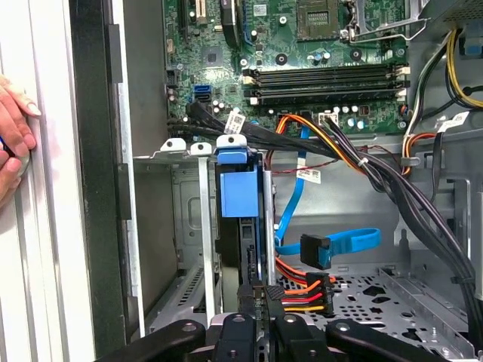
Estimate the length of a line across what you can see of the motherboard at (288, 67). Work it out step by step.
Real size ≈ 24.1 cm
Edges: (167, 67), (407, 67)
Size in pixels = 407 − 167 = 240 px
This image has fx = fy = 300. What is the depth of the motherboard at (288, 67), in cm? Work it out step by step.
Depth = focal length × real size / size in pixels = 300 × 24.1 / 240 = 30.1 cm
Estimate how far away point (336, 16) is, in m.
0.30
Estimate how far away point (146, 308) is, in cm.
21.2
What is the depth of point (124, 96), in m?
0.17
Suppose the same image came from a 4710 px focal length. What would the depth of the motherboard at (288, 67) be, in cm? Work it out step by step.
Depth = focal length × real size / size in pixels = 4710 × 24.1 / 240 = 473.0 cm
